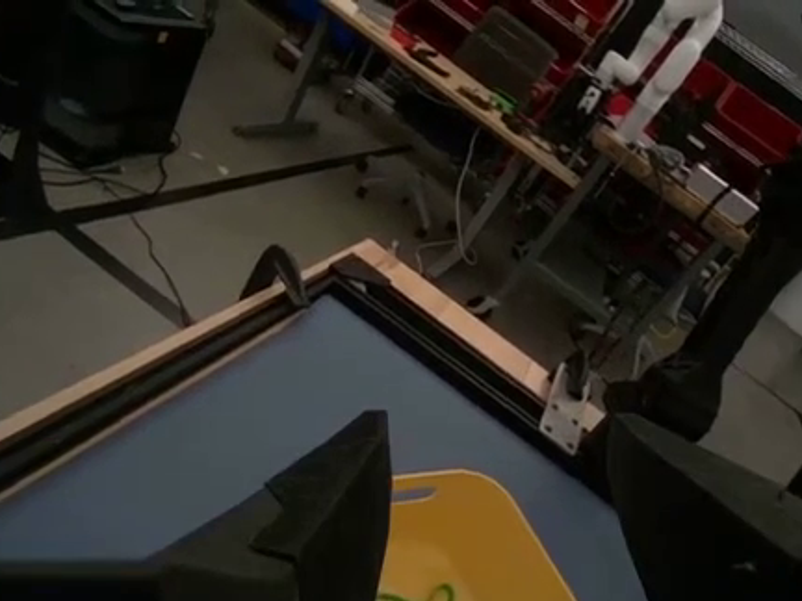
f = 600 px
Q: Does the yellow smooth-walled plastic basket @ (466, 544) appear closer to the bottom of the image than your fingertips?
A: Yes
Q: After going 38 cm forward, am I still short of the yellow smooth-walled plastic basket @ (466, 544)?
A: No
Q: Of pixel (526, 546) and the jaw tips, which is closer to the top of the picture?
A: The jaw tips
